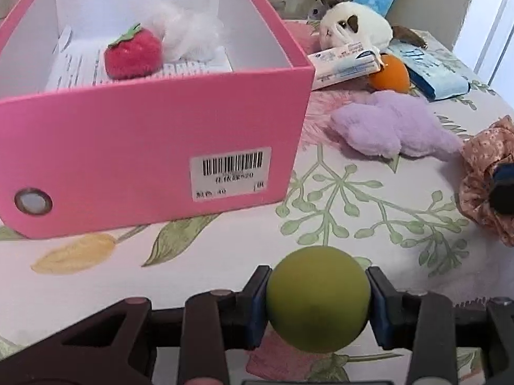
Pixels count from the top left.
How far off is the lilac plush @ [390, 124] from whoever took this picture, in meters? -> 0.319 meters
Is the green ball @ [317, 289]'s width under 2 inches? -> yes
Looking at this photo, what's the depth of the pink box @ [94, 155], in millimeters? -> 184 millimeters
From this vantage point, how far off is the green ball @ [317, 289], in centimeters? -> 11.2 centimeters
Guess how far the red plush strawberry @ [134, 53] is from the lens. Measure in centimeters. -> 32.8 centimeters
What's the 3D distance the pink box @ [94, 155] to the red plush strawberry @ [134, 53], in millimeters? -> 188 millimeters
